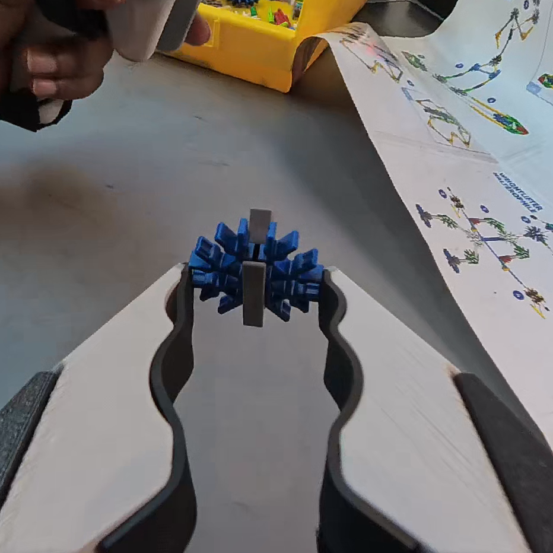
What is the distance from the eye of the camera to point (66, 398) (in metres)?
0.084

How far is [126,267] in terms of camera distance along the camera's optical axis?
256mm

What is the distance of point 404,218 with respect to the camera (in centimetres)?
32.1

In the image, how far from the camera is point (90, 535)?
6.1cm

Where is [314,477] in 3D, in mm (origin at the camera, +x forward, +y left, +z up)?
(190, -15, -84)

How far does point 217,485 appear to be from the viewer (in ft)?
0.596

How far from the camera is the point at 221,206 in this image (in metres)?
0.304

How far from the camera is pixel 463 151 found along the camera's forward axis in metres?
0.362

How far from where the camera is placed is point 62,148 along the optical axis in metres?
0.322

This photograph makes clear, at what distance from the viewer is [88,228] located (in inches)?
10.74
